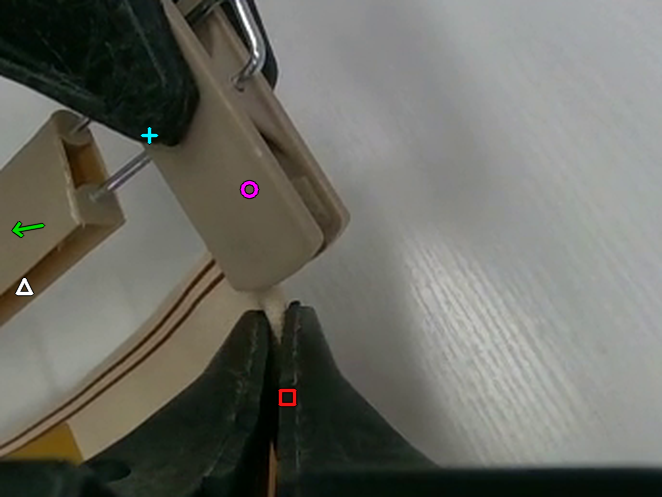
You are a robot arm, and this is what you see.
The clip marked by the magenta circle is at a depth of 12.9 cm.
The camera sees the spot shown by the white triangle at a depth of 16.4 cm.
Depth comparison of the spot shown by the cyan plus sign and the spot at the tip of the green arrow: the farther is the spot at the tip of the green arrow.
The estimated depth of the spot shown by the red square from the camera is 9.8 cm.
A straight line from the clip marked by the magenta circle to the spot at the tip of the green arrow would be 6.6 cm long.
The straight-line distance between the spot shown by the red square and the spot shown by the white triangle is 9.1 cm.
